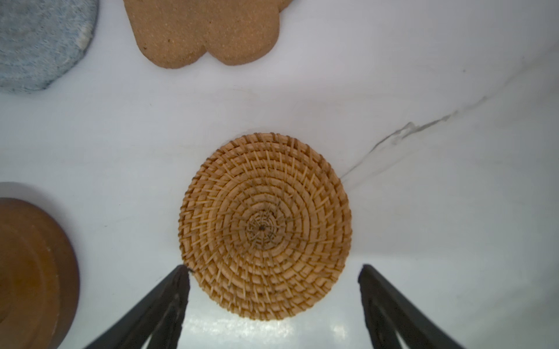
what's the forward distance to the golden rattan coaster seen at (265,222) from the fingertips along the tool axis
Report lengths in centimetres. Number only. 3.0
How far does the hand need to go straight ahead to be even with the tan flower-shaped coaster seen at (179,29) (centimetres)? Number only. 8.4
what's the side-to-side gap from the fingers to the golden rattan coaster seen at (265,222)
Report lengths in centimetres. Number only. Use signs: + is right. -0.6
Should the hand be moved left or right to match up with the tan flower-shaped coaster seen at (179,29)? left
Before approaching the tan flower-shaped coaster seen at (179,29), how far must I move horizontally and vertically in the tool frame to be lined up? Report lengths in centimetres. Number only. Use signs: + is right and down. (-6.1, -10.5)
